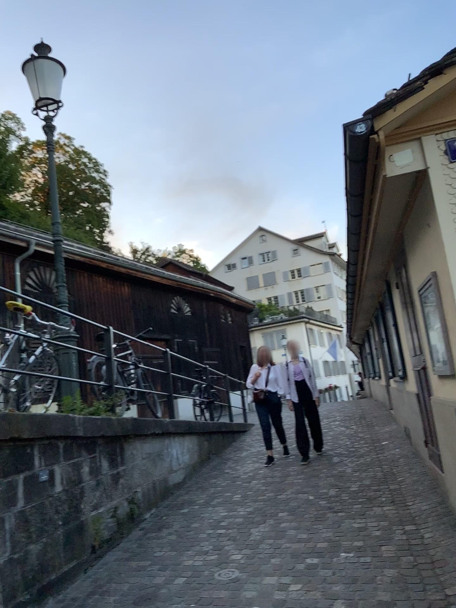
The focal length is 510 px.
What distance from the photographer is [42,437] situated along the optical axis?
378 cm

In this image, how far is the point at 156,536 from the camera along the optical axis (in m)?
4.64

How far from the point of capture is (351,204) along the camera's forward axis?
169 inches

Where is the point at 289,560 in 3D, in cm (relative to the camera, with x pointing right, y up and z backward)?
(47, -196, -378)

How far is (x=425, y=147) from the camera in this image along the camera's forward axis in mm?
3311

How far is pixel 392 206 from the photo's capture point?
12.8 ft

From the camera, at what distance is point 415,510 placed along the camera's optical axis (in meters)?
4.46

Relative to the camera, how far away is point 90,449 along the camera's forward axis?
449 centimetres

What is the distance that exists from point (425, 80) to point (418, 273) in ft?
4.89

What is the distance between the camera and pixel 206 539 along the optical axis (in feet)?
14.5

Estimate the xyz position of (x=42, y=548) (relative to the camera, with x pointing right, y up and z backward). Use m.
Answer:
(-1.33, -1.81, -3.65)

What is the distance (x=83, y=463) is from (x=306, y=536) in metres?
1.98

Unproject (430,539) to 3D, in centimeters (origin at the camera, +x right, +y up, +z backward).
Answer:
(154, -183, -384)

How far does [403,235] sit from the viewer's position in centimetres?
429
